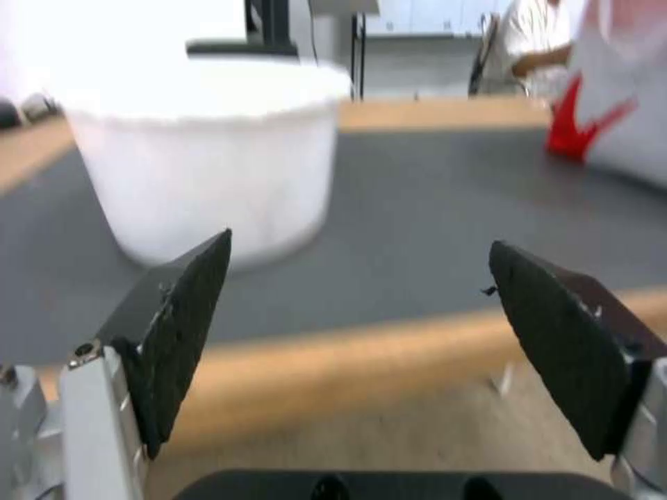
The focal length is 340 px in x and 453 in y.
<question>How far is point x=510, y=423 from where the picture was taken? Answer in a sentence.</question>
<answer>The photo places point x=510, y=423 at a depth of 1101mm.</answer>
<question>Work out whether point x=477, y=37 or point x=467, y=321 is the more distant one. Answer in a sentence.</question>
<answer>Checking point x=477, y=37 against point x=467, y=321, the farther from the camera turns out to be point x=477, y=37.</answer>
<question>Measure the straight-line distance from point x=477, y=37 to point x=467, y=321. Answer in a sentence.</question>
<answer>The distance from point x=477, y=37 to point x=467, y=321 is 3309mm.</answer>
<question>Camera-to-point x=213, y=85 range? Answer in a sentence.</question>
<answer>Point x=213, y=85 sits 379mm from the camera.</answer>
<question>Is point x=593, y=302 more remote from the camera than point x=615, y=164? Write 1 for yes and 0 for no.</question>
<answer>0</answer>
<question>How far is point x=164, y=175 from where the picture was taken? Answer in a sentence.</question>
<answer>The camera sees point x=164, y=175 at a depth of 217mm.</answer>
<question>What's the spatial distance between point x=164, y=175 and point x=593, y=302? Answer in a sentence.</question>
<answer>The estimated distance from point x=593, y=302 to point x=164, y=175 is 223mm.</answer>
